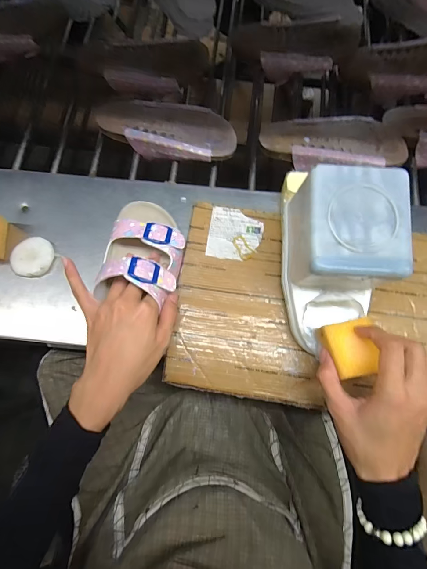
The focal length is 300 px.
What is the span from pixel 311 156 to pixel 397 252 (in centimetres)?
24.8

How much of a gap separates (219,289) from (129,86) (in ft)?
1.273

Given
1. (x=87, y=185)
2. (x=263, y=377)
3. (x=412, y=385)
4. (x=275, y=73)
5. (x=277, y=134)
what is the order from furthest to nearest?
(x=275, y=73), (x=277, y=134), (x=87, y=185), (x=263, y=377), (x=412, y=385)

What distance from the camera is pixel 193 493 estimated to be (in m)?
0.367

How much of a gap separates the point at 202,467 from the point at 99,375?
21.7cm

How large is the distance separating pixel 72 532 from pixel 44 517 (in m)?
0.173

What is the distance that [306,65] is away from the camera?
51.6 cm

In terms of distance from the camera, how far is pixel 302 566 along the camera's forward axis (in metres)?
0.339

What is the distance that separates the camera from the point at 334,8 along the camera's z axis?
534 millimetres

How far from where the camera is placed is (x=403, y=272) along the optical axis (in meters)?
0.274

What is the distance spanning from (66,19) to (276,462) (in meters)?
0.840

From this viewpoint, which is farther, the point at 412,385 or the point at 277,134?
the point at 277,134

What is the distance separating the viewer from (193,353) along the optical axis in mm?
363

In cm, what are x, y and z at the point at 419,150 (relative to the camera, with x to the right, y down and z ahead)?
(32.8, -21.3, 47.8)

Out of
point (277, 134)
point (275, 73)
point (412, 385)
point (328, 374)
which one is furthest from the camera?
point (275, 73)

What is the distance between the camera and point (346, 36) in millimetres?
509

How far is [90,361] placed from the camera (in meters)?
0.297

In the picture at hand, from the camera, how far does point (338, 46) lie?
0.518 metres

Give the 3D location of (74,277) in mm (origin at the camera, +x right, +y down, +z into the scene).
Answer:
(-150, -7, 323)

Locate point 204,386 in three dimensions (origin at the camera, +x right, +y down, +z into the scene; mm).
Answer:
(-10, 121, 358)

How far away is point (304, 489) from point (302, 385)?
0.179 meters

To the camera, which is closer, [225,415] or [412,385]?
[412,385]

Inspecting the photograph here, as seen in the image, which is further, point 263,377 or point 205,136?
point 205,136
